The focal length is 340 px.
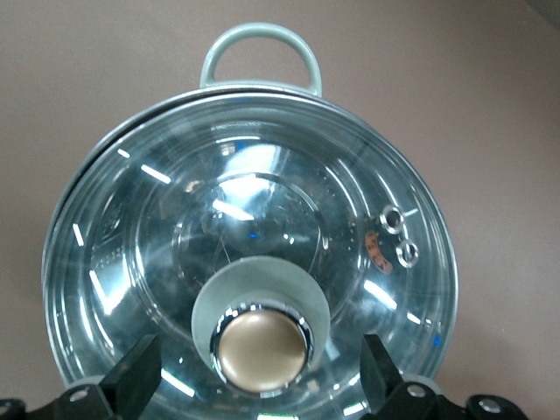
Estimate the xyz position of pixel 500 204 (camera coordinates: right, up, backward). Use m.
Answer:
(0.238, 0.010, -0.367)

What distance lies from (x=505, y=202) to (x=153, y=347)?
379 millimetres

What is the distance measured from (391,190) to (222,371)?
0.424 feet

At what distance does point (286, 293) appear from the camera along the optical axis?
154 mm

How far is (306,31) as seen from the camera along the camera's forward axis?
0.314 metres

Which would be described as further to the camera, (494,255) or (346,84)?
(494,255)

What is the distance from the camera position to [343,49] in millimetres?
321

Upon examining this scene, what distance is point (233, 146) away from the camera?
0.637 ft

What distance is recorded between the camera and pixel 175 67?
1.001ft

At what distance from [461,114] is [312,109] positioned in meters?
0.246

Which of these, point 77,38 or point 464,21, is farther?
point 464,21

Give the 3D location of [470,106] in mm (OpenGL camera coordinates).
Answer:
(192, 110, -344)

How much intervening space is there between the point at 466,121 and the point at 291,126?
251 mm

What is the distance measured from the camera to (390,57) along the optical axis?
0.327 meters

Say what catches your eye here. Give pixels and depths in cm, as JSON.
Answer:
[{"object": "tan knob", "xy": [262, 351], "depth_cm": 14.0}]

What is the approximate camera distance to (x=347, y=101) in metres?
0.328

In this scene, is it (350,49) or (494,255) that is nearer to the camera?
(350,49)

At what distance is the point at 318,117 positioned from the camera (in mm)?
177
